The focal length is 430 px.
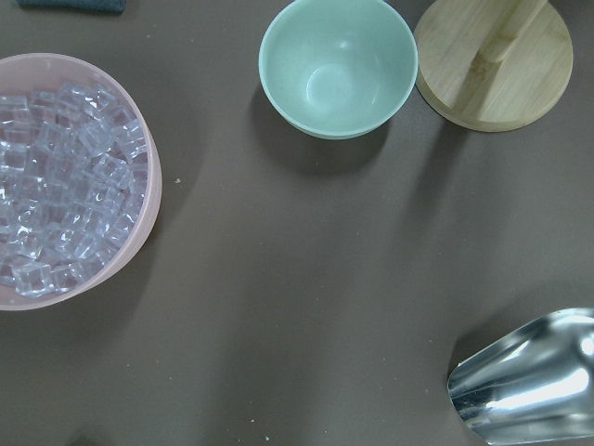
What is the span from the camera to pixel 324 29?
39.7 centimetres

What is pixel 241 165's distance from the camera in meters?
0.413

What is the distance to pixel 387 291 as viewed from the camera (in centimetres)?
38.6

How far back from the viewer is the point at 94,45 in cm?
44.4

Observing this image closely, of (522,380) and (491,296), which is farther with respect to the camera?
(491,296)

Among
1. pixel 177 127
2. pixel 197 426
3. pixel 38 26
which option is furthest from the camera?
pixel 38 26

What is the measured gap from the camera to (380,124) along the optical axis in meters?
0.353

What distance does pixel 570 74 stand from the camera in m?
0.400

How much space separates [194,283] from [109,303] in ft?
0.269

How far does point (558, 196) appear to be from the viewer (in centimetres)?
39.0

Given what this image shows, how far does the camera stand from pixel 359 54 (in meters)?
0.404

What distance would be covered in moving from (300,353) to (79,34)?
15.49 inches

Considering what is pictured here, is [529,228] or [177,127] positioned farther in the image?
[177,127]

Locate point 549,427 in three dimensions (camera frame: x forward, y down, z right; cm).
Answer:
(34.3, 16.6, 20.2)

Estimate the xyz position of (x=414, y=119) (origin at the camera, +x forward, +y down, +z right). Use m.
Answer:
(0.410, -0.097, 0.111)

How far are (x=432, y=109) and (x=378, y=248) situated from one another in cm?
14.4

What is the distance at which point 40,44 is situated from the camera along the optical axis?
0.448 metres

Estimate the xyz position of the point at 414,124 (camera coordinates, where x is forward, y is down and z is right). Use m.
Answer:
(0.409, -0.092, 0.111)

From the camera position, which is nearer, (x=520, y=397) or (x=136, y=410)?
(x=520, y=397)

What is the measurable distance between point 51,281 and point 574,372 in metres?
0.423

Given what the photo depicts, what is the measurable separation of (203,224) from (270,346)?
128 mm

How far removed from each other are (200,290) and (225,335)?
0.047m

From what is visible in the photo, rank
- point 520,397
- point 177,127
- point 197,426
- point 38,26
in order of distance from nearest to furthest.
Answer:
point 520,397 → point 197,426 → point 177,127 → point 38,26
